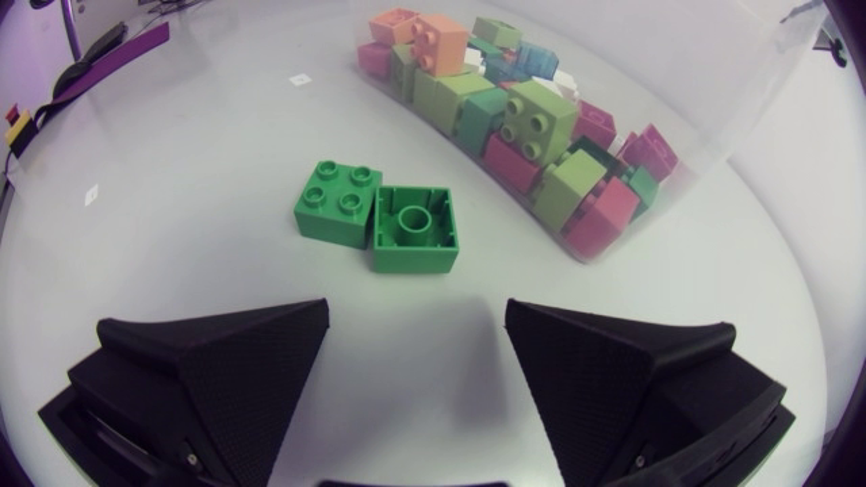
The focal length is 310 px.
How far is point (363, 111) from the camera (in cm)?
19.7
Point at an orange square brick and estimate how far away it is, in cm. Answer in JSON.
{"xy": [440, 34], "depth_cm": 13.7}
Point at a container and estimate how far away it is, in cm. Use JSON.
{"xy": [597, 95], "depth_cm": 9.1}
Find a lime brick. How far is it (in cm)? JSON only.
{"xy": [570, 180], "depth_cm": 12.5}
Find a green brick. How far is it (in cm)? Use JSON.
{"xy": [334, 202], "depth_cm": 12.6}
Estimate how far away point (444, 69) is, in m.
0.151
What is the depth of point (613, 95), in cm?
8.6
